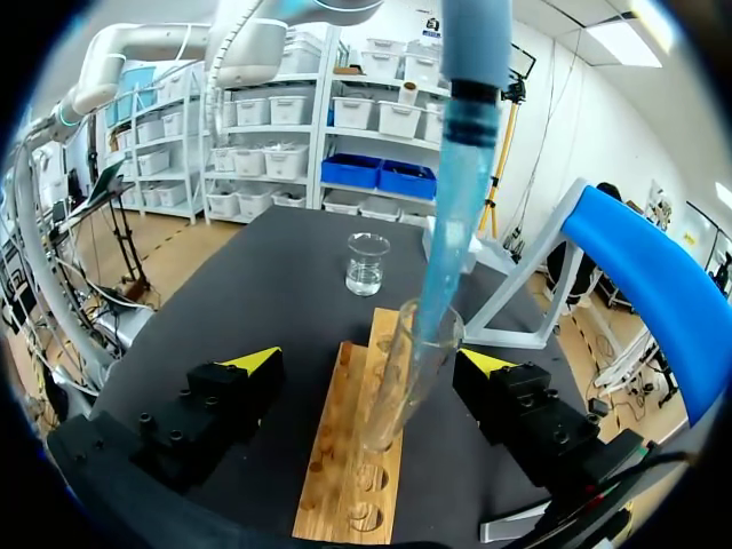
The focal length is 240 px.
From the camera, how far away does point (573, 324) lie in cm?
154.9

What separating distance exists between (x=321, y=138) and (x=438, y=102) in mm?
1000

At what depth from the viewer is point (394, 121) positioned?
1.391 m

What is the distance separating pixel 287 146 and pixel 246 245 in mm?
1551

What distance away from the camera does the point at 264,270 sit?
406mm

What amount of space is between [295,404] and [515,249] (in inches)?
107.53

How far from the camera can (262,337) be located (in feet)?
0.945

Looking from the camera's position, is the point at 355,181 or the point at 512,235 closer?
the point at 355,181

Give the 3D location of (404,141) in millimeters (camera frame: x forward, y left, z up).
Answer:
(1499, -230, 871)

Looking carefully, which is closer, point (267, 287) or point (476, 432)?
point (476, 432)

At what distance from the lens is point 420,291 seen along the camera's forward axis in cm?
42.1

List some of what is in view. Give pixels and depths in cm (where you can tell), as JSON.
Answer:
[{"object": "clear test tube", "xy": [400, 379]}, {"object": "wooden rack", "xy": [349, 459], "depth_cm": 12.3}]

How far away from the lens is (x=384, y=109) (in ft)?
4.381

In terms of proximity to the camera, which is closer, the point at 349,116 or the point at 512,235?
the point at 349,116

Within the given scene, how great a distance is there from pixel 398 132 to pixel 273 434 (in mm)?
1684

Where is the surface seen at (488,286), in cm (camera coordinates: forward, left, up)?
(45.8, -24.5, -4.0)

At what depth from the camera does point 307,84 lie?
1.633m

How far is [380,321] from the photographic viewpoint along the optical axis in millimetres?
231
